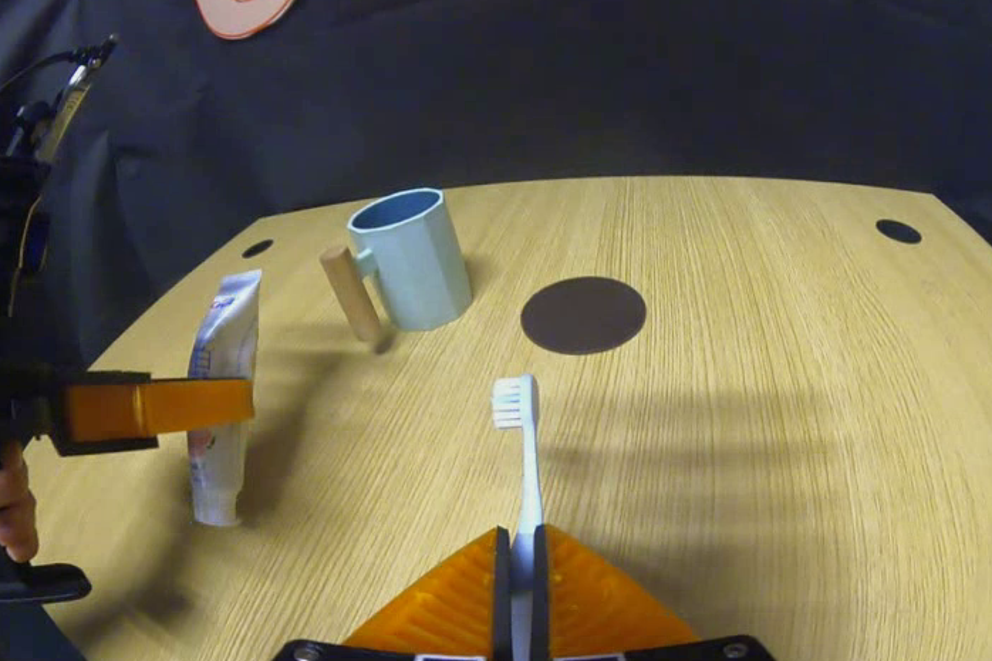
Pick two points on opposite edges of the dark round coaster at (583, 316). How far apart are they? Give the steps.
Actual span: about 9.4 cm
Opposite edges: (520, 315), (647, 315)
Apparent span = 647 - 520 = 127 px
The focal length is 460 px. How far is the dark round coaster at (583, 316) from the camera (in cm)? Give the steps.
Depth = focal length * actual span / apparent span = 460 * 9.4 / 127 = 34.0 cm
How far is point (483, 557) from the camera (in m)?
0.124
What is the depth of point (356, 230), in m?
0.300
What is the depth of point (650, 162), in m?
0.497
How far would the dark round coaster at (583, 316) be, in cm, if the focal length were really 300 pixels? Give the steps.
Depth = focal length * actual span / apparent span = 300 * 9.4 / 127 = 22.2 cm
